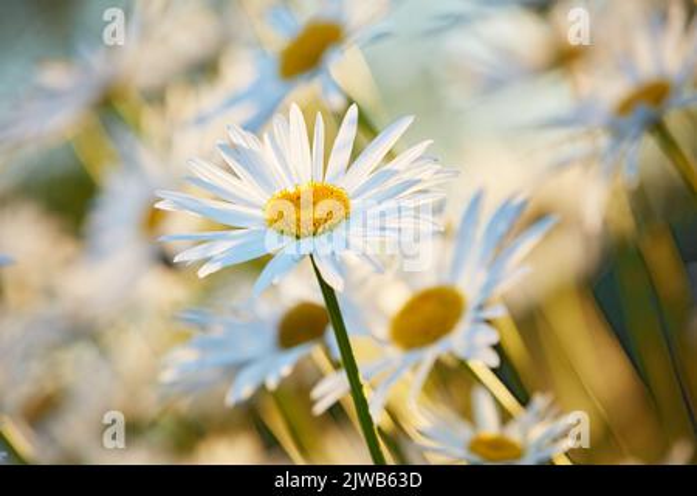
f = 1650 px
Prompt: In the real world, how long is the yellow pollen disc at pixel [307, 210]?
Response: ~1.7 centimeters

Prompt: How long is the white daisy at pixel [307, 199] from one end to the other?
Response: ~5.8 centimeters

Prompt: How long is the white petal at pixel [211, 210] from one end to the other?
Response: ~2.1 centimeters

